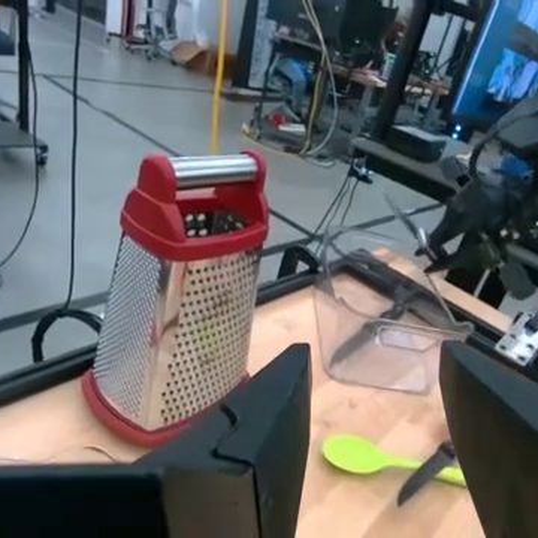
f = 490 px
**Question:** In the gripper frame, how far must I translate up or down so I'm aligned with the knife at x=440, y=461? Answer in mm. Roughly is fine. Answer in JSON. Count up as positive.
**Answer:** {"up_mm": -294}

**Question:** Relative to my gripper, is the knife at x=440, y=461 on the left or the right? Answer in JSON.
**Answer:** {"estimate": "right"}

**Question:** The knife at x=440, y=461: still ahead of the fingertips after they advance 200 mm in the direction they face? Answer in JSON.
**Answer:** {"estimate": true}

